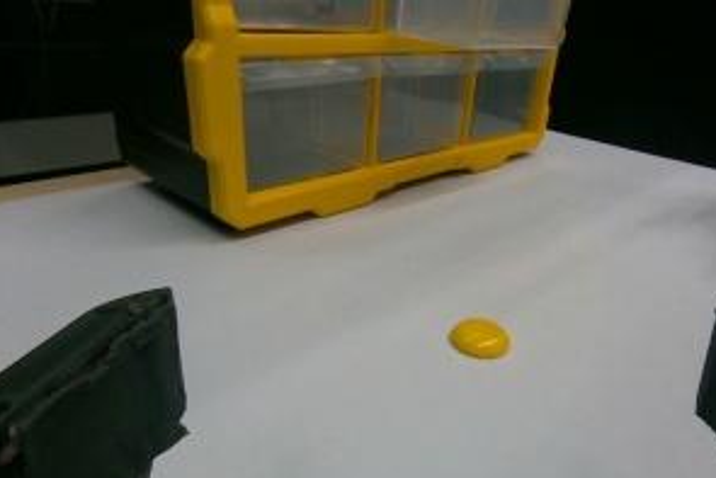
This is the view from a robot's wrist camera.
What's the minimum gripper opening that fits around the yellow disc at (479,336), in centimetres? Roughly 2.9 cm.
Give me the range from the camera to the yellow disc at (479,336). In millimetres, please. Roughly 256 mm from the viewpoint.
